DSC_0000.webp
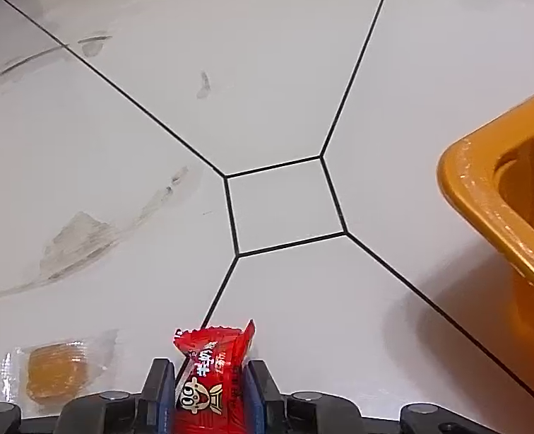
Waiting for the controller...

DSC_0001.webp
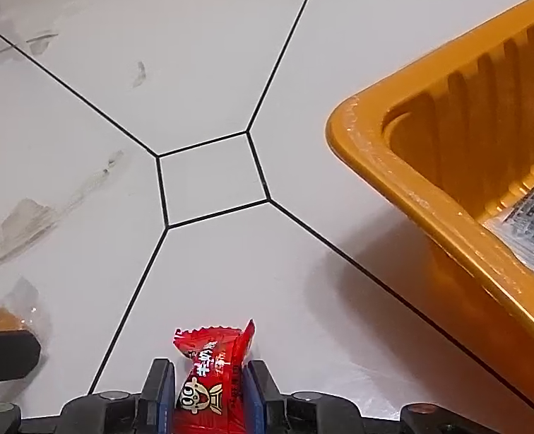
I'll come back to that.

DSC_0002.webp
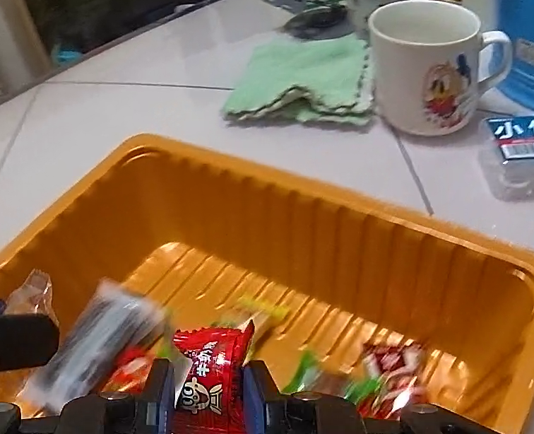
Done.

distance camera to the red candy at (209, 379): 13.7 centimetres
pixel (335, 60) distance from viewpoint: 45.7 centimetres
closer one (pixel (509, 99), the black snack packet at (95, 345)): The black snack packet at (95, 345)
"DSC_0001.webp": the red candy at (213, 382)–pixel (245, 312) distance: 5.8 centimetres
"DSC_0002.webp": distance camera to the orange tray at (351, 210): 25.9 centimetres
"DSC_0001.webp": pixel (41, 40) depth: 35.0 centimetres
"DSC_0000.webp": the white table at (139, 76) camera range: 30.7 centimetres
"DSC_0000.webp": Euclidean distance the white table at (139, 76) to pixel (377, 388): 22.9 centimetres
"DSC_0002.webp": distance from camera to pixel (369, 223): 25.6 centimetres
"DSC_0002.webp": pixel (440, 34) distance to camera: 38.3 centimetres
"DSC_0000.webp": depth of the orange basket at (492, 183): 13.1 centimetres
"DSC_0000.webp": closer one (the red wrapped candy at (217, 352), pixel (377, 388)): The red wrapped candy at (217, 352)
